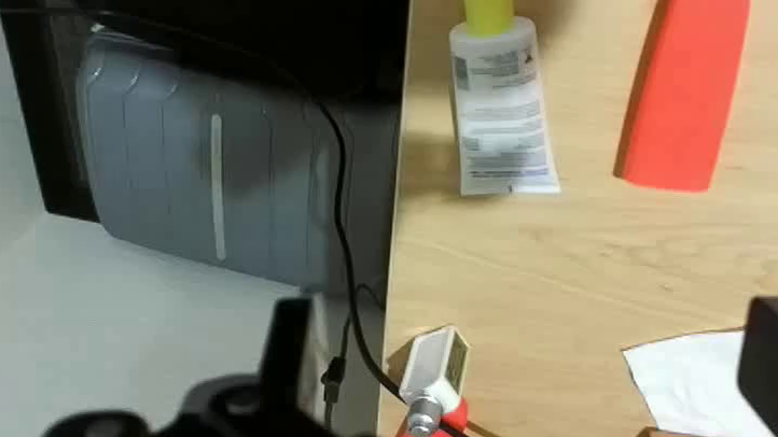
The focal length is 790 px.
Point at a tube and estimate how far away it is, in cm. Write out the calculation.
Pixel: (501, 102)
Opposite edges: (452, 83), (540, 75)
Size in pixels = √((540 - 452)² + (83 - 75)²) = 88 px
Actual size ≈ 4.2 cm
Distance from the camera = focal length · actual size / size in pixels = 790 · 4.2 / 88 = 37.7 cm
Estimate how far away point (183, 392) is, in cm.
111.0
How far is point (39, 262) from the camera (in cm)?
131.8
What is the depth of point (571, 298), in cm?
46.9
